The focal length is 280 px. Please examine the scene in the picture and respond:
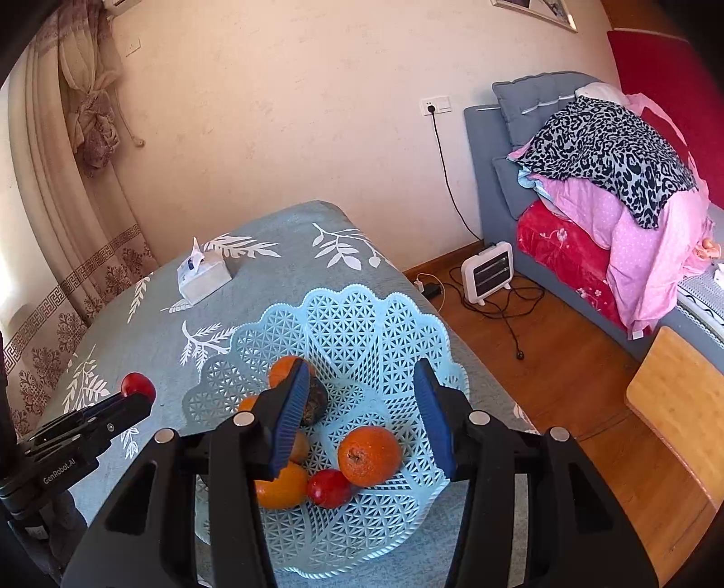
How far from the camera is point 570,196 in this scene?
2.763ft

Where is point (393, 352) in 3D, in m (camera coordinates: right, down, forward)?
(0.026, 0.042, 0.204)

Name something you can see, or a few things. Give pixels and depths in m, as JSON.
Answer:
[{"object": "basket", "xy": [362, 326], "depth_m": 0.225}, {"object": "small heater", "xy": [486, 271], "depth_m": 1.201}, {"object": "red fruit", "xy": [328, 487], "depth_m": 0.135}, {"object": "dark brown fruit", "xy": [316, 402], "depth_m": 0.185}]

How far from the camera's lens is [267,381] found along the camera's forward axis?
23.3 cm

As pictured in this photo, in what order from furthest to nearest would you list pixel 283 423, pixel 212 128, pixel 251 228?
pixel 212 128 > pixel 251 228 > pixel 283 423

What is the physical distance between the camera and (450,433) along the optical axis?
7.3 centimetres

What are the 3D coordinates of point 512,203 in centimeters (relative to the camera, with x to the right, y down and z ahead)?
(77.1, -46.9, 118.3)

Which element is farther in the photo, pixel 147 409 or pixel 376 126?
pixel 376 126

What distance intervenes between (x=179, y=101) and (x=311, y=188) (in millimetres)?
767

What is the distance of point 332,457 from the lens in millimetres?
171

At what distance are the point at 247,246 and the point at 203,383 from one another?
40.0 centimetres

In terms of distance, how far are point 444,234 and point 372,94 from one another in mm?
850

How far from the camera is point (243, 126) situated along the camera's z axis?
946 millimetres

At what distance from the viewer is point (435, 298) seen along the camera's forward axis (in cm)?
140.9

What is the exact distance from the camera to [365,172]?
3.966ft

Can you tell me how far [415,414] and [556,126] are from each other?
148.5cm

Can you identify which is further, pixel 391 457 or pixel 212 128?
pixel 212 128

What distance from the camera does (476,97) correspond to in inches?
44.32
